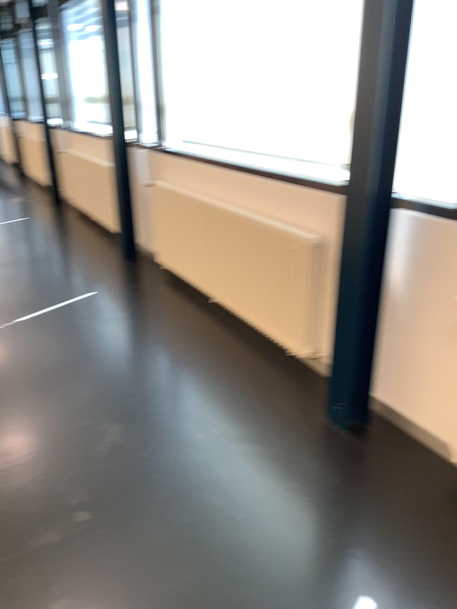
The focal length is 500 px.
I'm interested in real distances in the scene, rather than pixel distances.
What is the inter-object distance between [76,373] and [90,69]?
3.02 metres

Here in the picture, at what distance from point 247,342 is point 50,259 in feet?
8.36

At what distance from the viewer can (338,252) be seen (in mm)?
2246

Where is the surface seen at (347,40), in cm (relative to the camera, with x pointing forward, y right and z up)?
(196, 47, 100)

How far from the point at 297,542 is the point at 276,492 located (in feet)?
0.86

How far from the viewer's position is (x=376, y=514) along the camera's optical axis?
2033mm

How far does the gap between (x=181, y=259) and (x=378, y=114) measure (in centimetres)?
214

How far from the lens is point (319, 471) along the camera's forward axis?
7.41 ft

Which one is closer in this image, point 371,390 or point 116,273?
point 371,390

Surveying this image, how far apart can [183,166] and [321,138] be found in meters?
1.94

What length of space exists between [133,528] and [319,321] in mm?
1183

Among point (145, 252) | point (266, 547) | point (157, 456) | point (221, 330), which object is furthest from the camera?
point (145, 252)

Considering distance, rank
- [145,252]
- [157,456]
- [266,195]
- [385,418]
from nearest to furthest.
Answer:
[157,456], [385,418], [266,195], [145,252]

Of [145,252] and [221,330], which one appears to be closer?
[221,330]

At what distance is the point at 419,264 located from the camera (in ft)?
7.09

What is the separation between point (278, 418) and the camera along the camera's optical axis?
8.63 feet

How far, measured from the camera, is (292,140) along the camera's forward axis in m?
2.19

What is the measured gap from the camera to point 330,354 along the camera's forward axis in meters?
2.43

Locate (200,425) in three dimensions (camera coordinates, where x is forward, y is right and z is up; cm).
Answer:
(258, -14, -65)

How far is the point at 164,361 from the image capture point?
3.21 metres

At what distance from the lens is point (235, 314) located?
3.35 metres

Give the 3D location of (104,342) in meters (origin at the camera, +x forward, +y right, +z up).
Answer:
(3.45, -0.84, -0.31)
